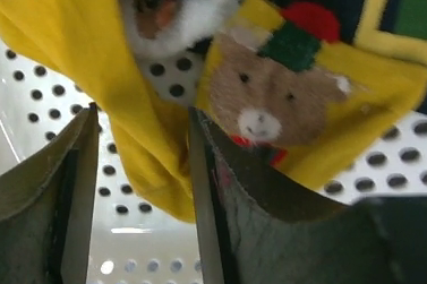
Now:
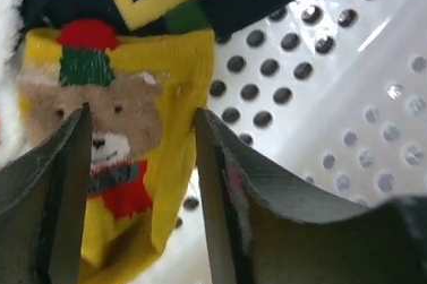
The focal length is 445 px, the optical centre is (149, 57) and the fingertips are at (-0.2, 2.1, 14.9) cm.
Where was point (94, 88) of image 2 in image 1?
[283, 69]
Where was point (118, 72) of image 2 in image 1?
[316, 65]
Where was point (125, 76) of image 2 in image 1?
[320, 71]
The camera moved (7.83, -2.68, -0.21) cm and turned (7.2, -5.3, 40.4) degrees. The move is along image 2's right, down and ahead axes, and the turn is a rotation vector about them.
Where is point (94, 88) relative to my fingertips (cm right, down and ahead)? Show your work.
Same point in image 1: (283, 69)
Lens distortion: small
Without the rotation = (283, 69) rotated by (-7.2, 5.3, -40.4) degrees = (320, 15)
Disparity in x = 320 - 94 = 226 px
Pixels from centre = 320 - 149 = 171 px
Depth = (focal length * move right - pixels from centre * move ahead) / disparity = (445 * 7.83 - 171 * (-0.21)) / 226 = (3484.35 - (-35.91)) / 226 = 3520.26 / 226 = 15.6 cm
Right of the camera = (x - centre x) * depth / focal length = (94 - 149) * 15.6 / 445 = -1.9 cm
Down from the camera = (y - centre y) * depth / focal length = (88 - 57) * 15.6 / 445 = 1.1 cm
From the fingertips = (right, down, depth) - fingertips = (-1.9, 1.1, 15.6) - (-0.2, 2.1, 14.9) = (-1.7, -1.0, 0.7) cm
Between the fingers? maybe
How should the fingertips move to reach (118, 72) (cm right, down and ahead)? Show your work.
Same point in image 1: (316, 65)
Lens distortion: small
Without the rotation = (316, 65) rotated by (-7.2, 5.3, -40.4) degrees = (343, -10)
Disparity in x = 343 - 118 = 225 px
Pixels from centre = 343 - 149 = 194 px
Depth = (focal length * move right - pixels from centre * move ahead) / disparity = (445 * 7.83 - 194 * (-0.21)) / 225 = (3484.35 - (-40.74)) / 225 = 3525.09 / 225 = 15.7 cm
Right of the camera = (x - centre x) * depth / focal length = (118 - 149) * 15.7 / 445 = -1.1 cm
Down from the camera = (y - centre y) * depth / focal length = (72 - 57) * 15.7 / 445 = 0.5 cm
From the fingertips = (right, down, depth) - fingertips = (-1.1, 0.5, 15.7) - (-0.2, 2.1, 14.9) = (-0.9, -1.6, 0.8) cm
Between the fingers? no
